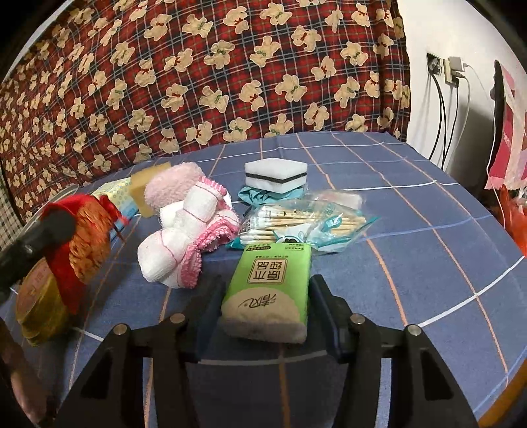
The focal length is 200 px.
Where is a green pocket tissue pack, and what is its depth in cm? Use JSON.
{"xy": [264, 305], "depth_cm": 9.7}
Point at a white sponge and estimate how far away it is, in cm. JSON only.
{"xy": [273, 174], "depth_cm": 20.8}
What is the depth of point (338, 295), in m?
0.134
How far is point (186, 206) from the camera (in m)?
0.151
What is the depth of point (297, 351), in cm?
10.7
